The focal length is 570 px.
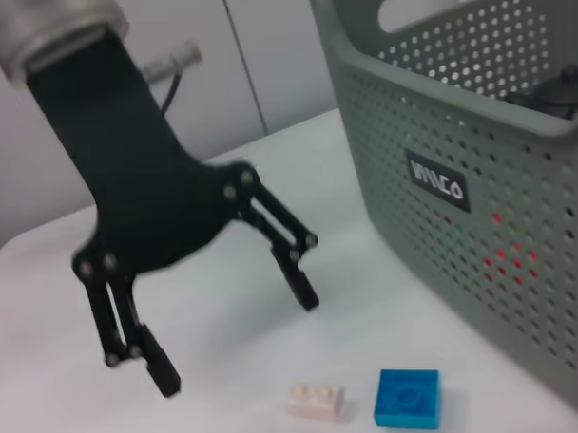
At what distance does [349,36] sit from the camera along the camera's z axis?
1.375 feet

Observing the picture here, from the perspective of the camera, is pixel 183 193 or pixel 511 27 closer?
pixel 183 193

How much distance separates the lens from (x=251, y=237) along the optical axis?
498mm

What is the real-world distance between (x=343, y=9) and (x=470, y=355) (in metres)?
0.25

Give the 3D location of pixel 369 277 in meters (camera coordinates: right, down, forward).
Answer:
(0.057, 0.043, 0.407)

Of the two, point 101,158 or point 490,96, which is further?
point 490,96

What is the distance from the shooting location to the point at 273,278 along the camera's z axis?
0.44m

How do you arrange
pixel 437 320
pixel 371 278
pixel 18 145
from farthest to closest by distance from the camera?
pixel 18 145, pixel 371 278, pixel 437 320

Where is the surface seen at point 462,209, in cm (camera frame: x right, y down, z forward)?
(8.4, -0.3, 28.0)

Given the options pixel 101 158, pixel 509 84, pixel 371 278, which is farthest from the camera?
pixel 509 84

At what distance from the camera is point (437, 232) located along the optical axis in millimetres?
318

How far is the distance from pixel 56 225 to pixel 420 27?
17.17 inches

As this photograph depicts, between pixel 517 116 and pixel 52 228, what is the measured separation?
549 mm

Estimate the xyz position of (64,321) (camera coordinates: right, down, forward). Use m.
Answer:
(-0.183, 0.086, 0.474)

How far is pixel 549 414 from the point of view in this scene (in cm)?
28.0

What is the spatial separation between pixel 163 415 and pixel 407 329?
15.8cm

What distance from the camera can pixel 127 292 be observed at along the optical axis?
28.4cm

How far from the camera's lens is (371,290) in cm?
39.5

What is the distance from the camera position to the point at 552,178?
0.693ft

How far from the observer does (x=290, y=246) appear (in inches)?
13.61

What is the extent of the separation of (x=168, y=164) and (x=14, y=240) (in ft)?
1.48

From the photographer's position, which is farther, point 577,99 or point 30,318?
point 30,318

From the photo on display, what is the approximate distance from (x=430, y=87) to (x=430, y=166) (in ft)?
0.17
